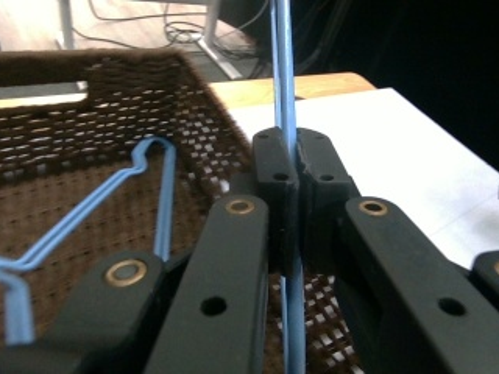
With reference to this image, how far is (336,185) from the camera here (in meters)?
0.085

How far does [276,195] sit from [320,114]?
1.649ft

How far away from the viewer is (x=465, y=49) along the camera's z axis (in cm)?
113.6

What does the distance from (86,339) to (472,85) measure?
1384 millimetres

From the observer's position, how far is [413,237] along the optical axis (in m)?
0.068

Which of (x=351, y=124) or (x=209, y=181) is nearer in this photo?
(x=209, y=181)

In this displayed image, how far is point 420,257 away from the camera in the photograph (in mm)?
62

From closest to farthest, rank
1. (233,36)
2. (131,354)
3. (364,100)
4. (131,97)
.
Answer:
1. (131,354)
2. (131,97)
3. (364,100)
4. (233,36)

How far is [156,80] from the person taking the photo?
1.117 ft

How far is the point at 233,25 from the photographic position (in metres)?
2.062

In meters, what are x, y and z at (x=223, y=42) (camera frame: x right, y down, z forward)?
(-0.160, -0.914, 2.150)

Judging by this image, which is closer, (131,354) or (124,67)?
(131,354)

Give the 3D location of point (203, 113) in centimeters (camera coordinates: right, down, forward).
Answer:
(-4.3, -7.0, 32.2)

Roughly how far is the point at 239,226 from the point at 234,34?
7.696 feet

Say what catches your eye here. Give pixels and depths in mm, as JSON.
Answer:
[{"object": "basket", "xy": [52, 117], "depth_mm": 312}]

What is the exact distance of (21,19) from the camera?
1694 millimetres

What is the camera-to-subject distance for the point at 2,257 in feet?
0.881

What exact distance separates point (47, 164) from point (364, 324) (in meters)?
0.352
